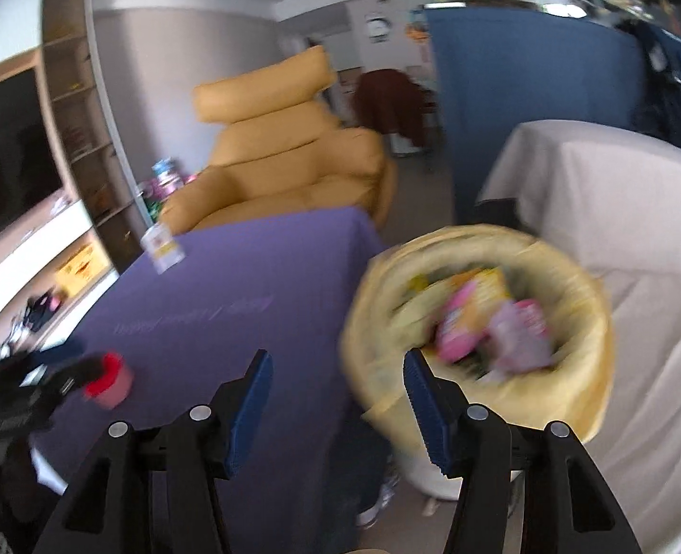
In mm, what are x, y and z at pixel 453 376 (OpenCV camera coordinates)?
(84, 73, 197)

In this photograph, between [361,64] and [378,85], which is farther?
[361,64]

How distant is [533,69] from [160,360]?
2.733 feet

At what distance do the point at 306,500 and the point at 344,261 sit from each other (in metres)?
0.314

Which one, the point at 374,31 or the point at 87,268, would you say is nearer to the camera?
the point at 87,268

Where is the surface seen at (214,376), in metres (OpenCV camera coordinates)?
(-0.135, 0.106, 0.282)

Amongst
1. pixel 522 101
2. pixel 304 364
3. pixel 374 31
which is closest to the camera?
pixel 304 364

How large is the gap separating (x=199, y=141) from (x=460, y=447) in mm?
3107

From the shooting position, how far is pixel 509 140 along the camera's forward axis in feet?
1.642

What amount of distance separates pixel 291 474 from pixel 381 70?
2.315 meters

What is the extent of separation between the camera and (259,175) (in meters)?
1.094

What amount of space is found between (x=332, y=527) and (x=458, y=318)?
21.8 cm

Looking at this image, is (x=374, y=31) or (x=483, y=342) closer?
(x=483, y=342)

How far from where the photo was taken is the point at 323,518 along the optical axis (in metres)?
0.175

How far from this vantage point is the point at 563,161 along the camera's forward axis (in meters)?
0.296

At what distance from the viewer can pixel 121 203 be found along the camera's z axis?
5.498 feet

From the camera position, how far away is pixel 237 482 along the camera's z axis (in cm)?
18.2

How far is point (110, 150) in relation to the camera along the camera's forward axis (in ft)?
4.683

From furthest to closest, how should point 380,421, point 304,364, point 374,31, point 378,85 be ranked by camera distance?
point 374,31 > point 378,85 > point 304,364 > point 380,421

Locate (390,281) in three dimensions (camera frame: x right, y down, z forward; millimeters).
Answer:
(52, 4, 304)

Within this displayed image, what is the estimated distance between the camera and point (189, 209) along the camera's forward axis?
79.7cm

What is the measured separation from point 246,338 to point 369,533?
543mm

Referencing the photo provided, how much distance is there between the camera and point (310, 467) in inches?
7.44
